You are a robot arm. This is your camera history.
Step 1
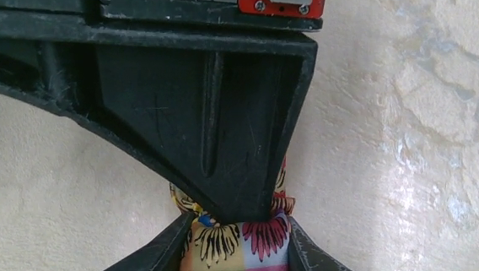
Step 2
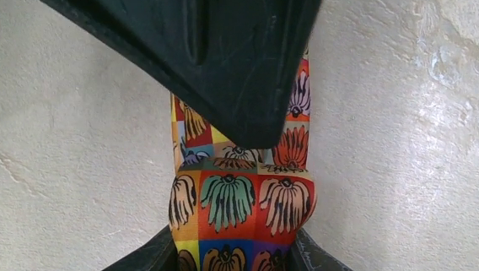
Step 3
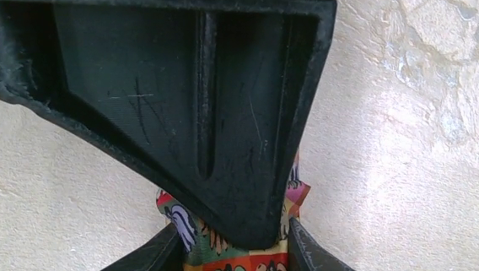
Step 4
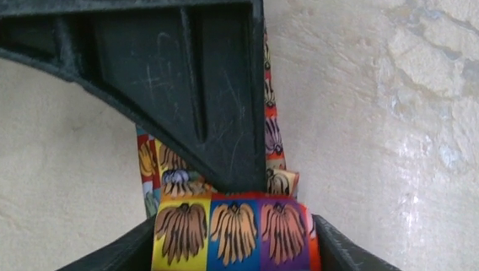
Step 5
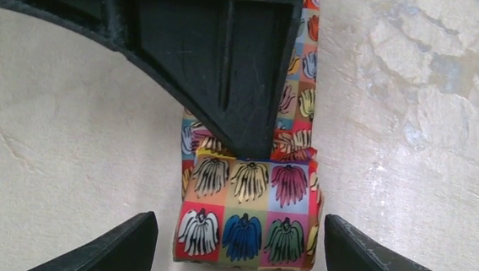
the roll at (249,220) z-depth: 14.0 centimetres
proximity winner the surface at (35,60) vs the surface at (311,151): the surface at (311,151)
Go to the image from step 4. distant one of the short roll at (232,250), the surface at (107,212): the surface at (107,212)
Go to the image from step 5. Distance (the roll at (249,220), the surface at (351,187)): 7.3 centimetres
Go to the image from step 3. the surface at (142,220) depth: 16.1 centimetres
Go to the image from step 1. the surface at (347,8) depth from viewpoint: 18.7 centimetres
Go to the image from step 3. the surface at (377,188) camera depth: 16.0 centimetres
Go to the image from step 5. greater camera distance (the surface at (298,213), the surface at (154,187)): the surface at (154,187)
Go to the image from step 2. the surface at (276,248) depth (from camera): 11.2 centimetres
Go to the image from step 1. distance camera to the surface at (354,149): 16.3 centimetres
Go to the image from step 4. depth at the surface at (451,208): 15.5 centimetres
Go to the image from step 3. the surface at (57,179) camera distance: 16.4 centimetres
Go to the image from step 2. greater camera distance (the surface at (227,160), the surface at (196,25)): the surface at (227,160)
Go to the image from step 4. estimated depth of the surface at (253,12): 11.1 centimetres
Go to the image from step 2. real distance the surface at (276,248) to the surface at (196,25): 7.0 centimetres
